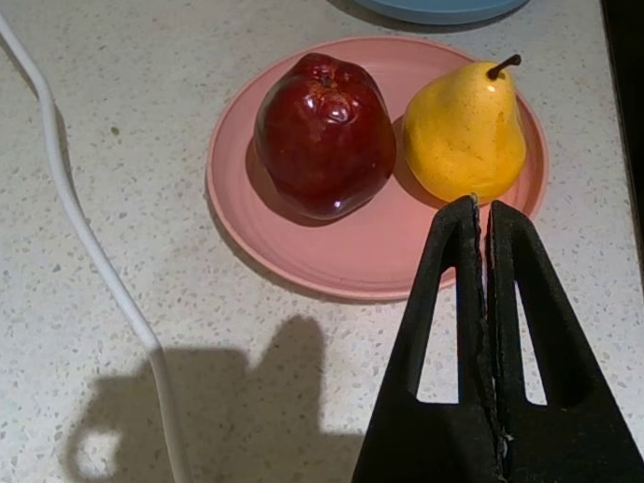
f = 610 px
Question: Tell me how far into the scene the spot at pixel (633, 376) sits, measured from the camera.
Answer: approx. 29.5 centimetres

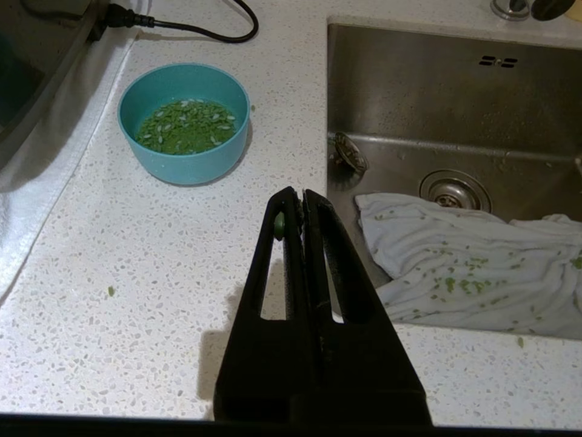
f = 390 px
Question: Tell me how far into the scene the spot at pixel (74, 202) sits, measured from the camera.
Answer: approx. 30.6 centimetres

